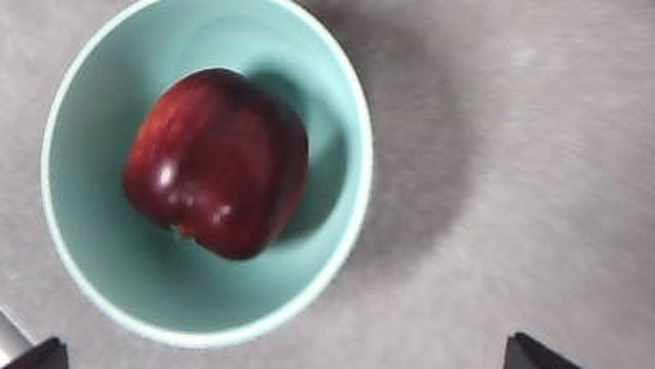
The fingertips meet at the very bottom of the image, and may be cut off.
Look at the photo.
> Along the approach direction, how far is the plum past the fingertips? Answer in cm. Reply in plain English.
The plum is 13.0 cm ahead.
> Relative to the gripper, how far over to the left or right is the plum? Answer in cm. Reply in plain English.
2.4 cm to the left, approximately.
